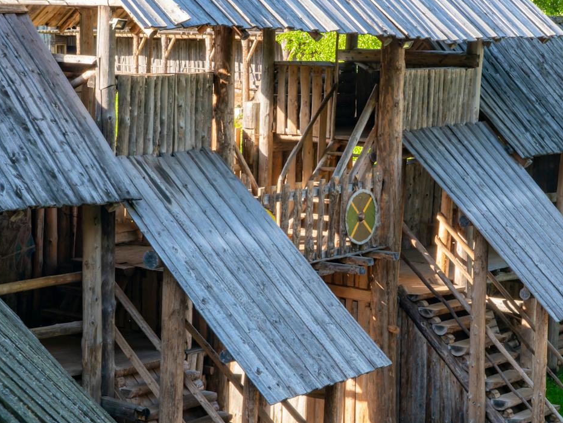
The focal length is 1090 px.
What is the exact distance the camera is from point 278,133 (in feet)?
52.9

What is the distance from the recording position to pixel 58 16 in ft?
52.5

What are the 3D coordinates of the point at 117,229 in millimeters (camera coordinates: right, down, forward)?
(-2164, 241, 14448)

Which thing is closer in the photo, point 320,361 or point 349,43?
point 320,361

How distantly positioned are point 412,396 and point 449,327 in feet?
3.89

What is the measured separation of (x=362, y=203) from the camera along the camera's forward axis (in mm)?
14305

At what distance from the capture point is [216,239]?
1139cm

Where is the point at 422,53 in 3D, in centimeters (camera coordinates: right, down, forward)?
(208, -234, 1607)

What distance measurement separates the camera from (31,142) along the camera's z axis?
10158 millimetres

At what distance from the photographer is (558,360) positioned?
1966 centimetres

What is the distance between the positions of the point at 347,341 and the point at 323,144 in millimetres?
4598

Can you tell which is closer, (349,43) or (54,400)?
(54,400)

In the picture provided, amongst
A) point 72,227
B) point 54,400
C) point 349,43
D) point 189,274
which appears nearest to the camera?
point 54,400

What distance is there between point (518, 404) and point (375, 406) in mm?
2161

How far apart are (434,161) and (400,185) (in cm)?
66

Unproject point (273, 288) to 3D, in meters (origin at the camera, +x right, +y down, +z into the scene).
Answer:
(-0.09, 0.80, 11.43)

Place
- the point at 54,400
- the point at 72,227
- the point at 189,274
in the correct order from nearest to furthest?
the point at 54,400 < the point at 189,274 < the point at 72,227

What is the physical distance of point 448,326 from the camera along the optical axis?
1595 centimetres

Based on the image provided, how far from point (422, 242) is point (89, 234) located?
8196 mm

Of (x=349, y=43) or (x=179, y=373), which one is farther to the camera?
(x=349, y=43)

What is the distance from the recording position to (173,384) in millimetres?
11119

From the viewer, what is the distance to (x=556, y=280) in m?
15.1

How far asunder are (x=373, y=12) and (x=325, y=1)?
2.39ft
